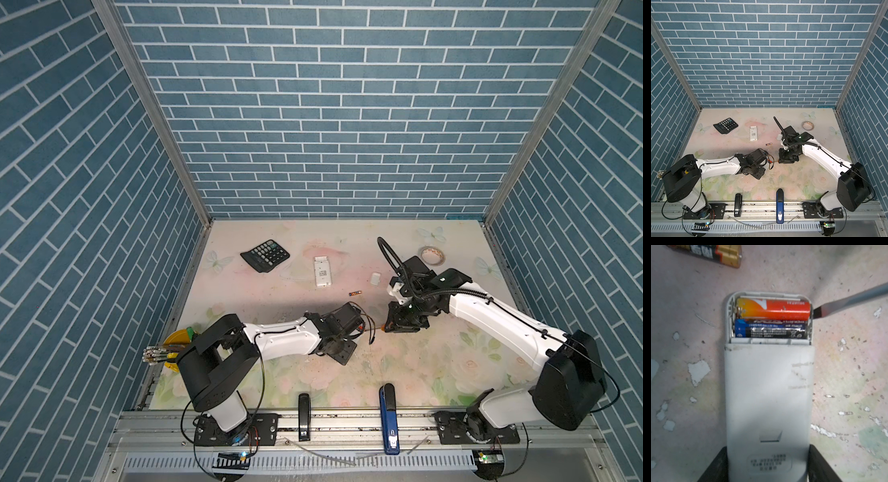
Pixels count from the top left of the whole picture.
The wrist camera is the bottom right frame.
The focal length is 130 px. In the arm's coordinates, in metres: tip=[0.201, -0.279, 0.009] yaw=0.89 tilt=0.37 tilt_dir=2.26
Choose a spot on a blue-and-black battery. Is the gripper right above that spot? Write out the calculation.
Blue-and-black battery: pixel (770, 330)
Spot straight below the gripper: (765, 451)
Offset right in the picture ≈ 0.002 m
Offset up in the picture ≈ 0.076 m
Picture right, in the arm's axes = (cos(yaw), sin(yaw)) = (cos(0.89), sin(0.89)) = (0.629, 0.777)
Picture up, in the arm's axes = (-sin(yaw), cos(yaw)) = (-0.777, 0.629)
Move = offset right × picture right + offset up × picture up = 0.002 × (0.629, 0.777) + 0.076 × (-0.777, 0.629) = (-0.058, 0.049) m
Goal = tip + move = (0.201, -0.279) + (-0.058, 0.049) = (0.143, -0.230) m
Distance to move = √((-0.058)² + 0.049²) = 0.076 m
Lined up (within 0.02 m)? 0.076 ≥ 0.02, so no
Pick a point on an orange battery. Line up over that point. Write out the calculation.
Orange battery: pixel (775, 311)
Spot straight below the gripper: (765, 451)
Offset right in the picture ≈ 0.005 m
Offset up in the picture ≈ 0.085 m
Picture right, in the arm's axes = (cos(yaw), sin(yaw)) = (cos(0.89), sin(0.89)) = (0.629, 0.777)
Picture up, in the arm's axes = (-sin(yaw), cos(yaw)) = (-0.777, 0.629)
Move = offset right × picture right + offset up × picture up = 0.005 × (0.629, 0.777) + 0.085 × (-0.777, 0.629) = (-0.063, 0.057) m
Goal = tip + move = (0.201, -0.279) + (-0.063, 0.057) = (0.138, -0.222) m
Distance to move = √((-0.063)² + 0.057²) = 0.085 m
Lined up to begin with (within 0.02 m)? 0.085 ≥ 0.02, so no
